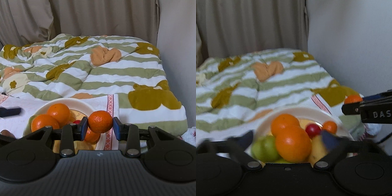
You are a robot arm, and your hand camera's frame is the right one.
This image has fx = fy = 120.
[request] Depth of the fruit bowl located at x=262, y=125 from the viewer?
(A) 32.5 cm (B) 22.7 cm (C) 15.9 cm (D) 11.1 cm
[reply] (B)
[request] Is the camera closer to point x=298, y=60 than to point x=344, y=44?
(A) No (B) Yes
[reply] (A)
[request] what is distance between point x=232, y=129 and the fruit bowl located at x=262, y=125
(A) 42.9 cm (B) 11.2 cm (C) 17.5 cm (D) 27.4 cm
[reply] (B)
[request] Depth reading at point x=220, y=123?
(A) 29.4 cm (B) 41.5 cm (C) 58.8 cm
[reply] (B)
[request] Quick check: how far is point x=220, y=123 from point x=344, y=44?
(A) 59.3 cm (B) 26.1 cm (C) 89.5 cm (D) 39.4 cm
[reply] (C)
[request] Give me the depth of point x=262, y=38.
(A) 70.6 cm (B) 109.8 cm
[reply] (B)
